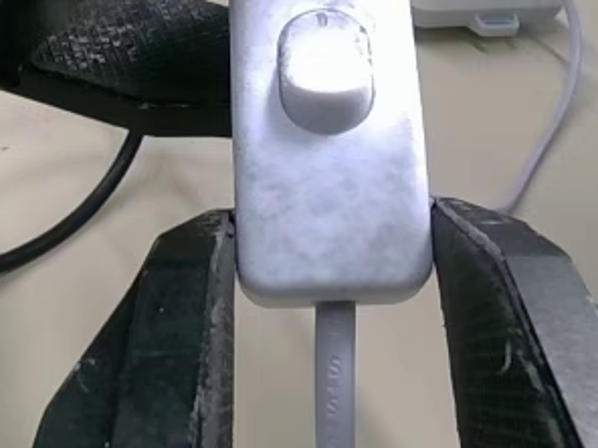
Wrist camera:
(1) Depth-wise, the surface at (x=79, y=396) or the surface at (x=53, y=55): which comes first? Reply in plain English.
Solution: The surface at (x=79, y=396) is in front.
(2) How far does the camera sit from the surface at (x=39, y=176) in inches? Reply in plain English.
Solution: The surface at (x=39, y=176) sits about 10.6 in away.
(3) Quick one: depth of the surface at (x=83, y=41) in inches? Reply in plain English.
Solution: Roughly 5.4 in from the viewpoint.
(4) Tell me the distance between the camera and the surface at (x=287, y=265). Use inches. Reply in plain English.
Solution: 3.8 in, roughly.
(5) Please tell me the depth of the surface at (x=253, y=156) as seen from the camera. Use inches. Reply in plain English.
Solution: Approximately 3.9 in.
